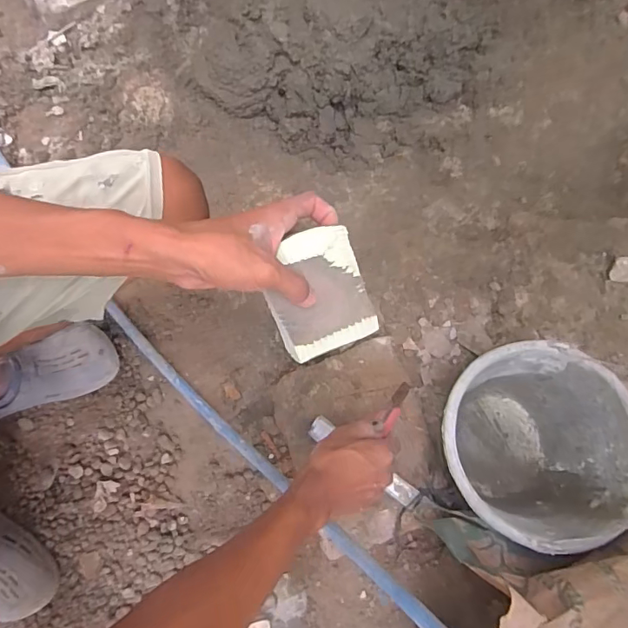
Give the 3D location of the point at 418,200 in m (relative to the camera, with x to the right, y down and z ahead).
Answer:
(0.185, -0.202, 0.908)

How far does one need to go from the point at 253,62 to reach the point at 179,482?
692 millimetres

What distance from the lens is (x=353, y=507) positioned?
1.699ft

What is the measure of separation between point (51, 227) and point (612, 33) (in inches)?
45.59

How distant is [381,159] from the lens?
91.2 centimetres

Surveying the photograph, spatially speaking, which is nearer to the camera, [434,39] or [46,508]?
[46,508]

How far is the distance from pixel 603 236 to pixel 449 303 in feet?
1.012

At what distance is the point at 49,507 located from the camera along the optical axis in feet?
2.406

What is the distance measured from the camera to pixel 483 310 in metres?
0.845

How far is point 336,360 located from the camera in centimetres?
72.9

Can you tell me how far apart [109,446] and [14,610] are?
258 mm

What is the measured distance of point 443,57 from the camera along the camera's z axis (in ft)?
3.161

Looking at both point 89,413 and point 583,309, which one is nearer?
point 89,413

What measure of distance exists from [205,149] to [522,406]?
0.678 m

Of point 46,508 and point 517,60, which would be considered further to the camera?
point 517,60

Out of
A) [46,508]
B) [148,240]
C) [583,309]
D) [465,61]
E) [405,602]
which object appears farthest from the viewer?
[465,61]

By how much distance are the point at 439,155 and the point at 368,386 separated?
1.537 ft

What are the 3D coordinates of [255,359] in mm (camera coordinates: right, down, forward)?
(-94, 73, 783)

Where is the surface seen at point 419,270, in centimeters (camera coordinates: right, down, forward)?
(17.4, -7.1, 84.2)

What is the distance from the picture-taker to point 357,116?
900mm

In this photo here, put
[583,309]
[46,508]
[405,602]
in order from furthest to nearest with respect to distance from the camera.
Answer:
1. [583,309]
2. [46,508]
3. [405,602]

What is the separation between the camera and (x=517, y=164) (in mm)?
958

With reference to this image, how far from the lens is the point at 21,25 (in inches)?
35.65
